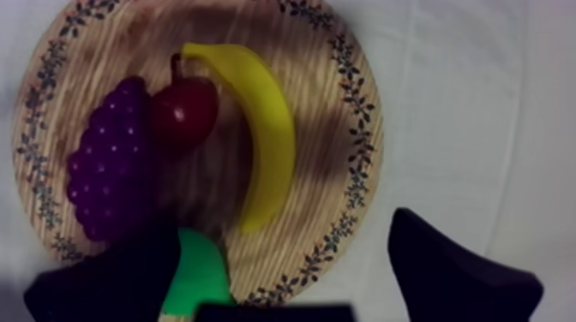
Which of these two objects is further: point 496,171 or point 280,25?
point 496,171

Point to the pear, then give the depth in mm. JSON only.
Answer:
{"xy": [197, 273], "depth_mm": 201}

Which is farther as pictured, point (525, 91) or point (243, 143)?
point (525, 91)

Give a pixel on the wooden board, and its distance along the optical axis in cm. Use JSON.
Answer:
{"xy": [338, 111], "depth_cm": 26.4}

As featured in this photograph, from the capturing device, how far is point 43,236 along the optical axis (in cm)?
20.2

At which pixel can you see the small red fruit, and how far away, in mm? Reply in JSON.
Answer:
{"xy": [184, 111], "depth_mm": 197}

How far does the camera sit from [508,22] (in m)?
0.315

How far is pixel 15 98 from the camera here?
0.185 metres

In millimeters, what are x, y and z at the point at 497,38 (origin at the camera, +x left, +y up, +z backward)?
(-229, 142, -313)

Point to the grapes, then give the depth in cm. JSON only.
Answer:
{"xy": [108, 171], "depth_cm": 18.1}

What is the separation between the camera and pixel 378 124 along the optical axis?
0.889 feet

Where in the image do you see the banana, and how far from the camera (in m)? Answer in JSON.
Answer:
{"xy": [267, 128], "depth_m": 0.224}

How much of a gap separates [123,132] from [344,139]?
0.167 metres

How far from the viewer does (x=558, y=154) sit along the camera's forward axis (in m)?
0.301

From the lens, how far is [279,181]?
233mm

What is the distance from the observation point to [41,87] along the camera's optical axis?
18.9cm

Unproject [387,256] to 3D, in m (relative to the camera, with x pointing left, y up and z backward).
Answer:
(-0.089, -0.094, -0.314)

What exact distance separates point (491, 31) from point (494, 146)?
5.25 inches

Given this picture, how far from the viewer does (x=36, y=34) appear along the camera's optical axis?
7.20 inches

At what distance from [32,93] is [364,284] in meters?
0.341

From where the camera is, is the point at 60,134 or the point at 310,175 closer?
the point at 60,134

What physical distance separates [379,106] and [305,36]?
0.083 metres
